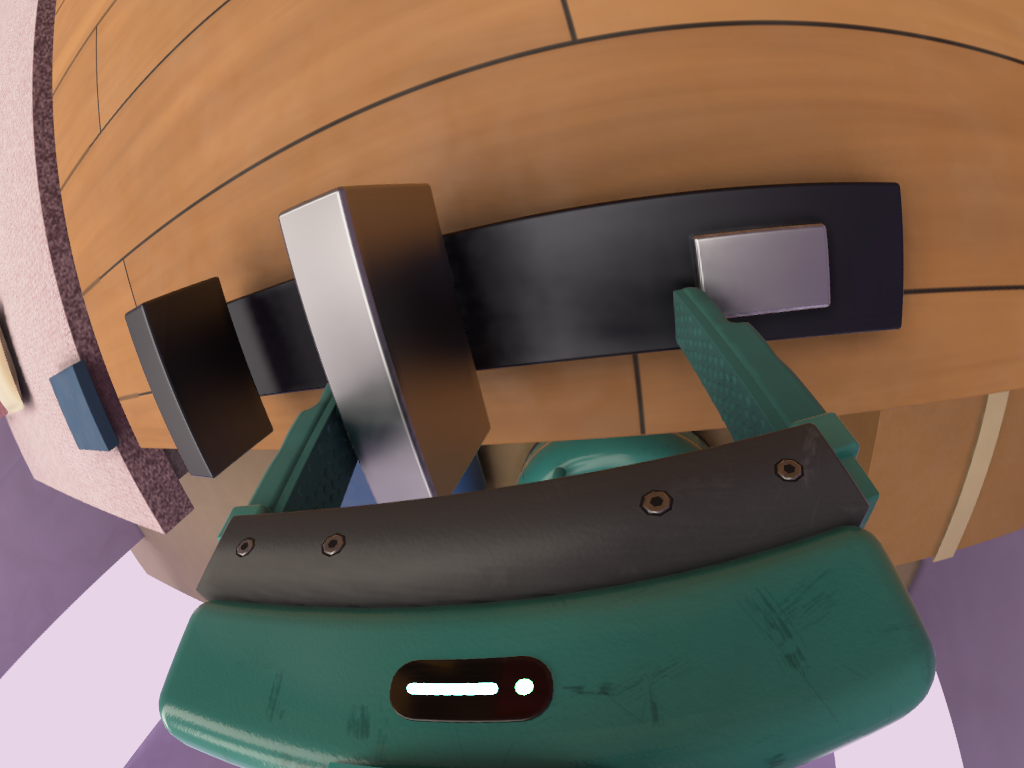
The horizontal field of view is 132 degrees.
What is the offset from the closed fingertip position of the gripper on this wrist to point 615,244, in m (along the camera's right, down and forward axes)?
(0.036, -0.038, 0.001)

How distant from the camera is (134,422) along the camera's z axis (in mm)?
347

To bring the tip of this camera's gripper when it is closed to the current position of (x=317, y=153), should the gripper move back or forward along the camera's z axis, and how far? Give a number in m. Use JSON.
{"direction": "forward", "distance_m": 0.035}

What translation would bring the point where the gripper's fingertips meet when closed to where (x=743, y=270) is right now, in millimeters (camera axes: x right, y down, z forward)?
(76, -25, -21)

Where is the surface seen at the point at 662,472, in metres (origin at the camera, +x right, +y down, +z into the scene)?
(0.022, 0.013, 0.062)

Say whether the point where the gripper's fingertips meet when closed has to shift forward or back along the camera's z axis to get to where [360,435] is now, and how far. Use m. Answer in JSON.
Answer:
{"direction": "back", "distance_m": 0.024}

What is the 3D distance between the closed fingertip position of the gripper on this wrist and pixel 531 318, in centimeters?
2.6

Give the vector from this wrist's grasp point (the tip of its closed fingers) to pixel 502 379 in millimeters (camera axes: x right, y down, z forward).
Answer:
(-6, 11, 61)

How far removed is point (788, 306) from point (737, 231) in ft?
0.105

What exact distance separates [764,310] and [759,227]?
2.9 centimetres

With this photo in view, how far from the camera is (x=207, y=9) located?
0.159 meters

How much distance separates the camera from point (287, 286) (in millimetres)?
198

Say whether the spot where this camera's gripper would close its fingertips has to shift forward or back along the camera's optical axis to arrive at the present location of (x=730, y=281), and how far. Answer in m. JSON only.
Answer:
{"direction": "back", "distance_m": 0.018}

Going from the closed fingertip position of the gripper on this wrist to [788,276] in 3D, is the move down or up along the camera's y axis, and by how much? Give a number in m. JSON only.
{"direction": "up", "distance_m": 0.024}

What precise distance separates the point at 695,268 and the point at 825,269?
0.048 metres

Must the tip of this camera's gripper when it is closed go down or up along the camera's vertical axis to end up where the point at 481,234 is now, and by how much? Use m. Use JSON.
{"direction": "up", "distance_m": 0.045}

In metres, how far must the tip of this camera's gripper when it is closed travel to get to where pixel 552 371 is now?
0.056

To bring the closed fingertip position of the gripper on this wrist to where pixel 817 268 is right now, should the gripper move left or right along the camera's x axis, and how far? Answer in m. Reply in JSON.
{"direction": "right", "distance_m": 0.103}

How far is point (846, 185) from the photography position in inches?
4.67

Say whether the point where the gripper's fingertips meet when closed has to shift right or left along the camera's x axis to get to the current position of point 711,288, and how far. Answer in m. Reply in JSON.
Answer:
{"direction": "right", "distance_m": 0.066}
